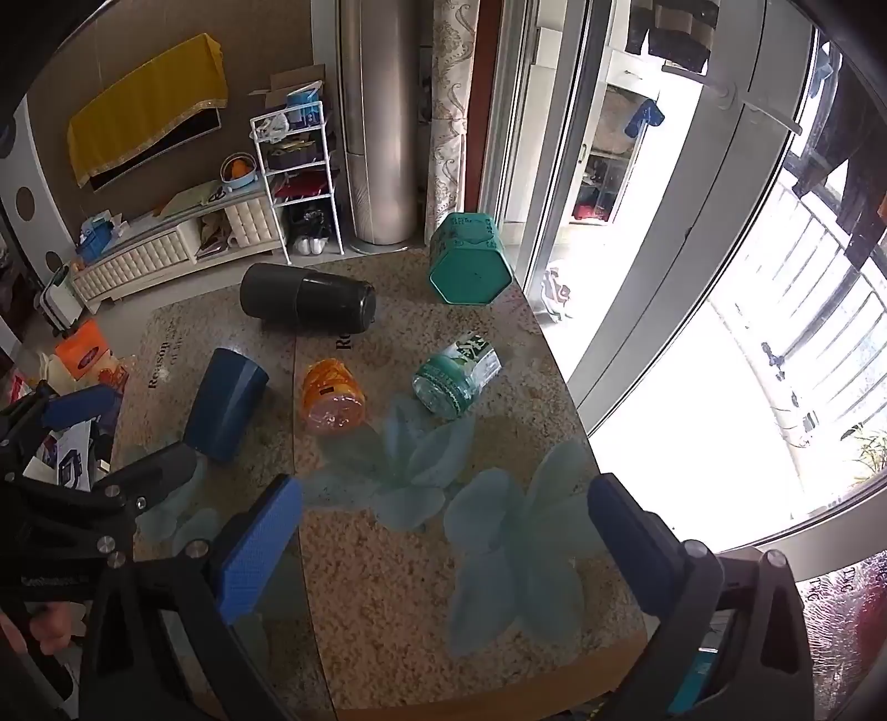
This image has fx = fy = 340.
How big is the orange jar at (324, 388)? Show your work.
Actual size: about 7.5 cm
Edges: (312, 364), (344, 429)
Apparent size = sqrt((344 - 312)^2 + (429 - 364)^2) = 72 px
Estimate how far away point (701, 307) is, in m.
0.486
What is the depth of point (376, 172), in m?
1.335
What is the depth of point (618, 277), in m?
1.665
